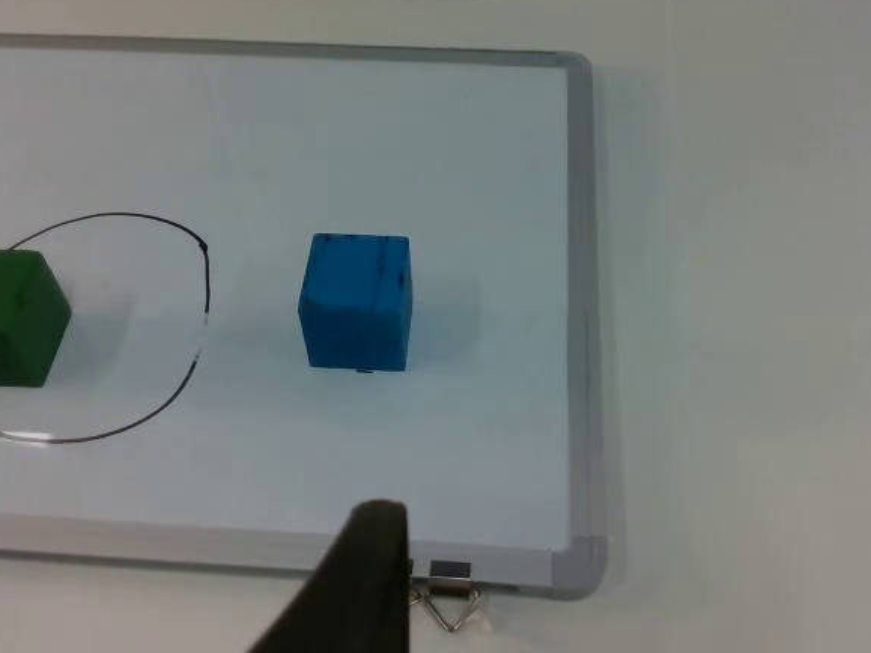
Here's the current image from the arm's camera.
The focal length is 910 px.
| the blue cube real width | 5.5 cm |
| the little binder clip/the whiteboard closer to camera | the little binder clip |
